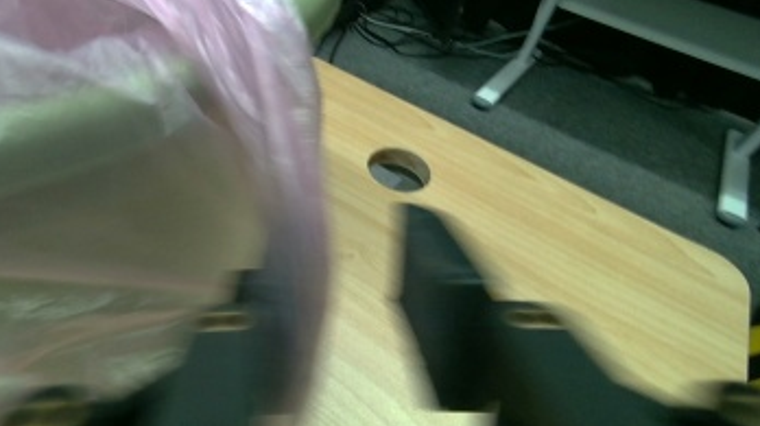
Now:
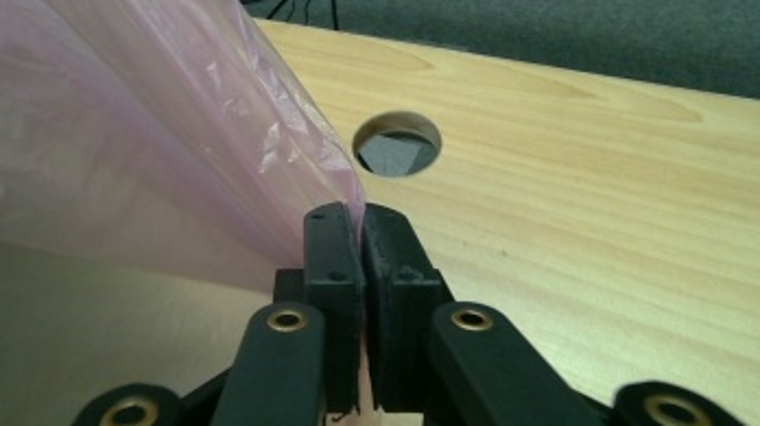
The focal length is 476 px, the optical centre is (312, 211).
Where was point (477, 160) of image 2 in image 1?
[451, 195]
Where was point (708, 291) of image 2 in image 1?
[577, 308]
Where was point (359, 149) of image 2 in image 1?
[371, 166]
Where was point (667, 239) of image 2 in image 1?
[560, 274]
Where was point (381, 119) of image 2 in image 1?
[390, 151]
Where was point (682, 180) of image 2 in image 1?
[576, 243]
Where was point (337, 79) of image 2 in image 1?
[363, 115]
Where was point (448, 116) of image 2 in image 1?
[437, 163]
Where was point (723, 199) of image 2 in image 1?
[597, 261]
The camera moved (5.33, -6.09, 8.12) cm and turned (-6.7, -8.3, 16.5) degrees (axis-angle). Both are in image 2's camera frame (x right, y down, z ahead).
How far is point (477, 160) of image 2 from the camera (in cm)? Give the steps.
Match in image 1: (451, 195)
Lens distortion: small
Without the rotation = (451, 195) rotated by (6.7, 8.3, -16.5) degrees = (512, 85)
Parallax in y = 85 - 160 = -75 px
Pixels from centre = 85 - 211 = -126 px
Depth = (focal length * move down - pixels from centre * move ahead) / parallax = (476 * (-6.09) - (-126) * 8.12) / (-75) = (-2898.84 - (-1023.12)) / (-75) = -1875.72 / (-75) = 25.0 cm
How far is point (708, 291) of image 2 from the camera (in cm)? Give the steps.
Match in image 1: (577, 308)
Lens distortion: small
Without the rotation = (577, 308) rotated by (6.7, 8.3, -16.5) degrees = (683, 162)
Parallax in y = 162 - 291 = -129 px
Pixels from centre = 162 - 211 = -49 px
Depth = (focal length * move down - pixels from centre * move ahead) / parallax = (476 * (-6.09) - (-49) * 8.12) / (-129) = (-2898.84 - (-397.88)) / (-129) = -2500.96 / (-129) = 19.4 cm
